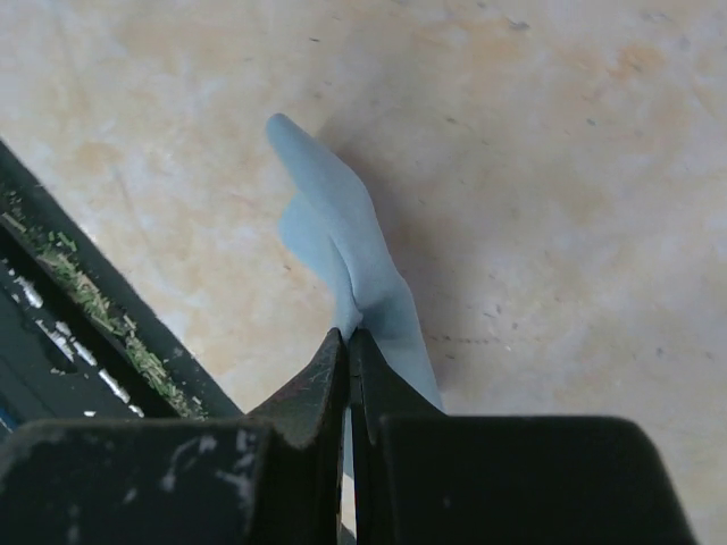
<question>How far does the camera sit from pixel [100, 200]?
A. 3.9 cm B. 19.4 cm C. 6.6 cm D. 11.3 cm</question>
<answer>B.</answer>
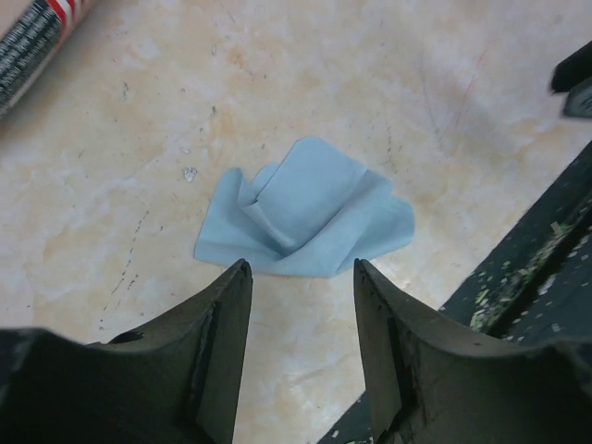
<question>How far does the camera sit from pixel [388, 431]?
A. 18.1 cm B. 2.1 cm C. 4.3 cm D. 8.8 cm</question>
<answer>D.</answer>
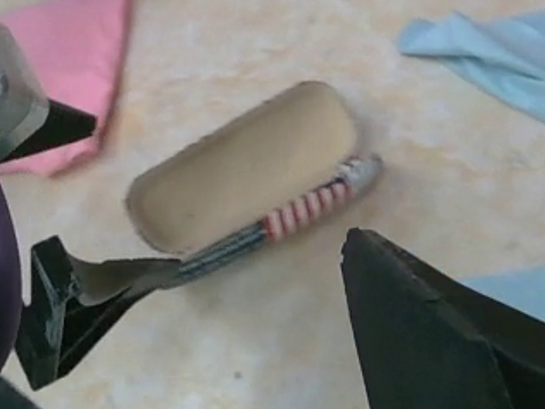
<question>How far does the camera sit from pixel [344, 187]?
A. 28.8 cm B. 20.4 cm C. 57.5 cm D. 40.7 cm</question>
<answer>D.</answer>
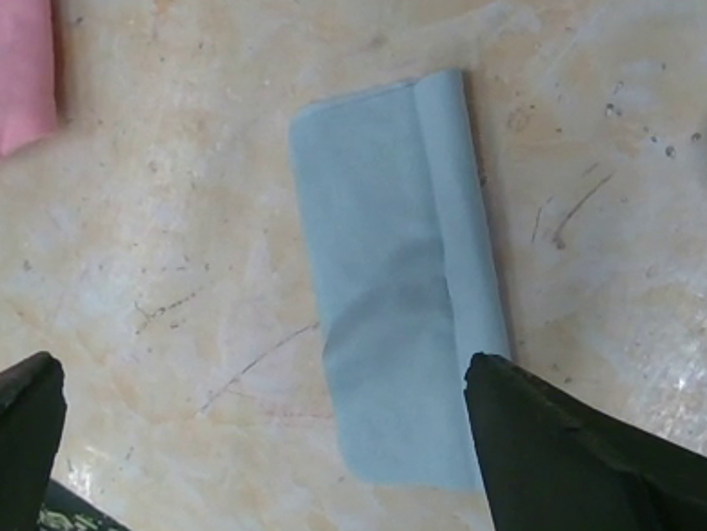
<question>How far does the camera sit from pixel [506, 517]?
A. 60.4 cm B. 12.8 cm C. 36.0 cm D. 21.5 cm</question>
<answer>B.</answer>
